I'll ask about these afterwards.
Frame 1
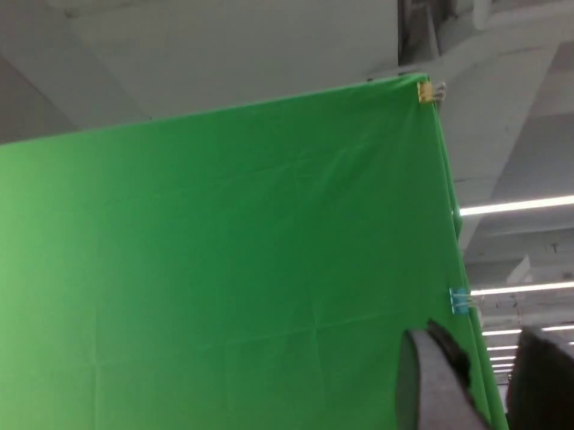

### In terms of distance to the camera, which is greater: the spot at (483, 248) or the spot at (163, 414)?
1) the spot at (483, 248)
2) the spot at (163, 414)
1

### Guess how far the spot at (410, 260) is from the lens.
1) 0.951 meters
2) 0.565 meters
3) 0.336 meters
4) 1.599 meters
3

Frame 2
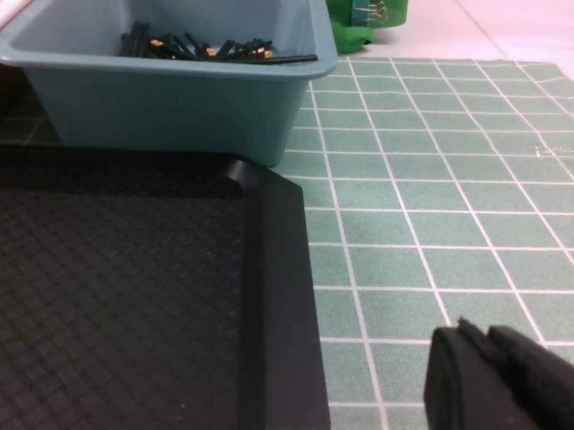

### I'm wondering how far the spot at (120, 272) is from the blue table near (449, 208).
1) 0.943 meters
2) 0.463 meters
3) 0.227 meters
3

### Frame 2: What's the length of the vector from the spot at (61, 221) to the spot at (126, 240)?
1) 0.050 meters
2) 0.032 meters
1

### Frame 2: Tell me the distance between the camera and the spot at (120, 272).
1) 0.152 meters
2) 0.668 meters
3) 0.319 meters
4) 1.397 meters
3

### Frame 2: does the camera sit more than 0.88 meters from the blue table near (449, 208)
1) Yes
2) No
2

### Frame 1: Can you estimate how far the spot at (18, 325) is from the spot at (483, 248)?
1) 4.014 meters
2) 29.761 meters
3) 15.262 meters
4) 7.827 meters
1

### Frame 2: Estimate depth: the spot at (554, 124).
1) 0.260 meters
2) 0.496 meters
2

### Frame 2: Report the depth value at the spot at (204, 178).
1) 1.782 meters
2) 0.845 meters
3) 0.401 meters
3

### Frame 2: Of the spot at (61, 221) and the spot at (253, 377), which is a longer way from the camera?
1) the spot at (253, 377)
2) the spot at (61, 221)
2

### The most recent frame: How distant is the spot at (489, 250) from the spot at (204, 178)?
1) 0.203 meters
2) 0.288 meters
1

